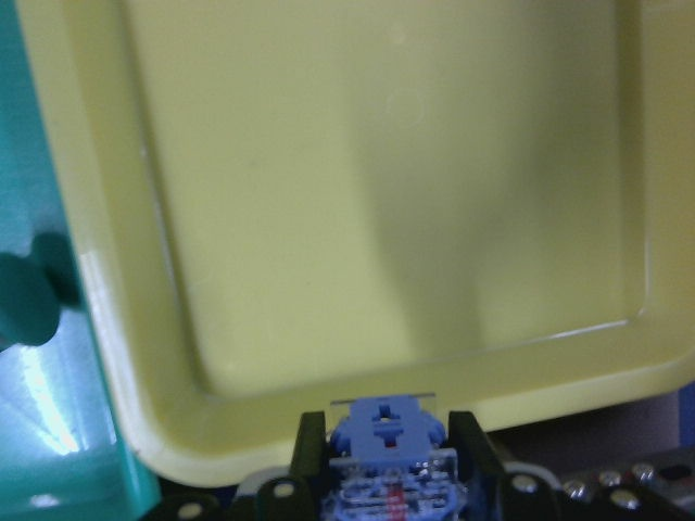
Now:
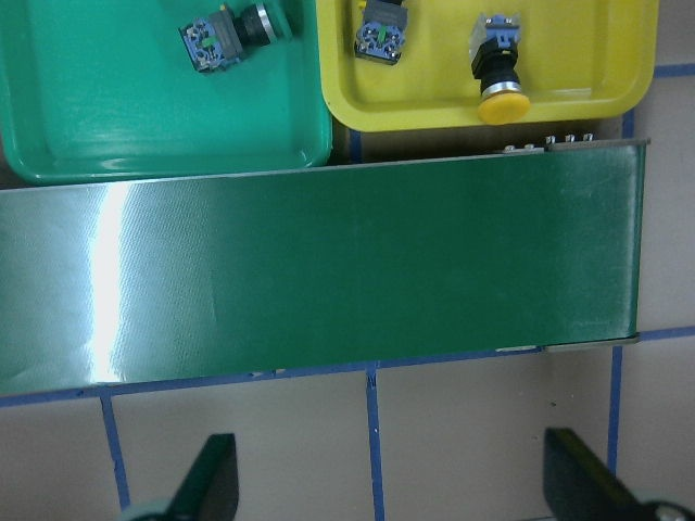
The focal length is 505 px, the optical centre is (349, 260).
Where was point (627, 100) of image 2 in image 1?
out of view
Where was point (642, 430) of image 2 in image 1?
out of view
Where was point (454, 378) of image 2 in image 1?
out of view
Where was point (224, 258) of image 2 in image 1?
out of view
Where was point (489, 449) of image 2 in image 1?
out of view
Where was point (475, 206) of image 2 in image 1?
out of view
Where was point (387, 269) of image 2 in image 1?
out of view
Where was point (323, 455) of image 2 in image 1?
out of view
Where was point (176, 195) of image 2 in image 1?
out of view
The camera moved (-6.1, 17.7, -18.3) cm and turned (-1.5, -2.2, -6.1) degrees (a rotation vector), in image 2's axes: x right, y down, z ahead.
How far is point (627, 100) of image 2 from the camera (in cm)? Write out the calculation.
Match in image 1: out of view, so can't triangulate
Depth: about 40.3 cm
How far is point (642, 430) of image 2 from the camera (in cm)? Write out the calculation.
Match in image 1: out of view, so can't triangulate
Depth: about 50.3 cm
